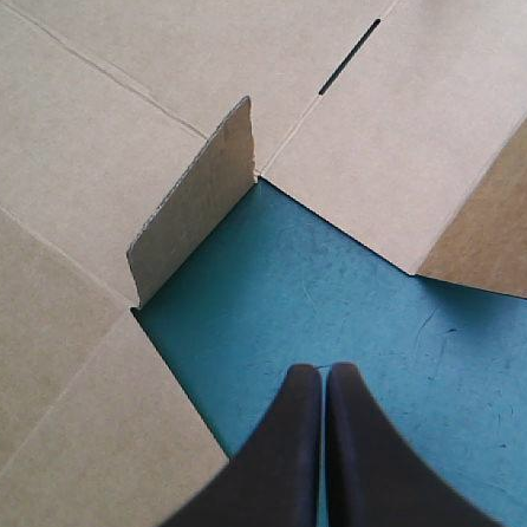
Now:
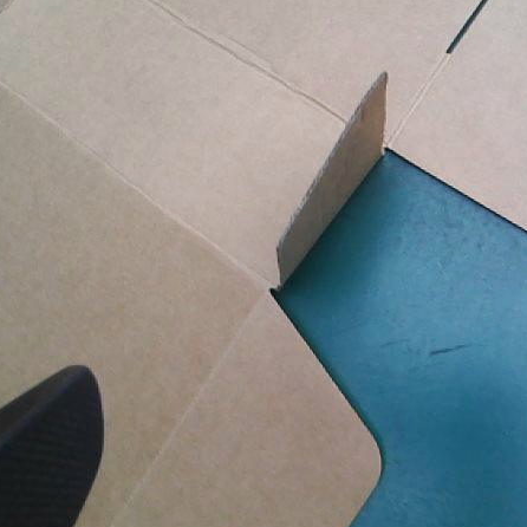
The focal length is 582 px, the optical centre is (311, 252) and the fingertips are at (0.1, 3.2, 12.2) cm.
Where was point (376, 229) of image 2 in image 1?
[246, 254]
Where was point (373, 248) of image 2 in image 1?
[242, 272]
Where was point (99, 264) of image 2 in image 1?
out of view
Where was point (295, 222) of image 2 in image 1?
[149, 230]
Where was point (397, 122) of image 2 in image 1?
[271, 153]
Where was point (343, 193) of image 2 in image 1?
[212, 214]
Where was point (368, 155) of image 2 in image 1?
[237, 179]
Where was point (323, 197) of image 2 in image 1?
[185, 213]
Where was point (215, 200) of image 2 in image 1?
[80, 217]
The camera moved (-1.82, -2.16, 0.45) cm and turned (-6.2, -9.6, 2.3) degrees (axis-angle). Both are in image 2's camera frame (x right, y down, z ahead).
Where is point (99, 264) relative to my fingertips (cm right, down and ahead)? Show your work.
Same point in image 1: out of view, so can't triangulate
Depth ≈ 34.5 cm
Right of the camera = (x - centre x) × depth / focal length = (99 - 311) × 34.5 / 582 = -12.6 cm
Down from the camera = (y - centre y) × depth / focal length = (264 - 252) × 34.5 / 582 = 0.7 cm
Offset = (right, down, depth) - fingertips = (-12.6, 0.7, 34.5) - (0.1, 3.2, 12.2) = (-12.7, -2.5, 22.3) cm
Between the fingers? no
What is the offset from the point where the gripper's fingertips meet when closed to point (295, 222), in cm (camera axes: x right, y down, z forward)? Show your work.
Same point in image 1: (149, 230)
Lens distortion: small
Corrected for the turn = (149, 230) rotated by (6.2, 9.6, -2.3) degrees = (247, 172)
Disparity in y = 172 - 222 = -50 px
Pixels from centre = 172 - 252 = -80 px
Depth = (focal length × move down - pixels from centre × move ahead) / disparity = (582 × (-2.16) - (-80) × 0.45) / (-50) = (-1257.12 - (-36)) / (-50) = -1221.12 / (-50) = 24.4 cm
Right of the camera = (x - centre x) × depth / focal length = (295 - 311) × 24.4 / 582 = -0.7 cm
Down from the camera = (y - centre y) × depth / focal length = (222 - 252) × 24.4 / 582 = -1.3 cm
Offset = (right, down, depth) - fingertips = (-0.7, -1.3, 24.4) - (0.1, 3.2, 12.2) = (-0.8, -4.5, 12.2) cm
Between the fingers? no
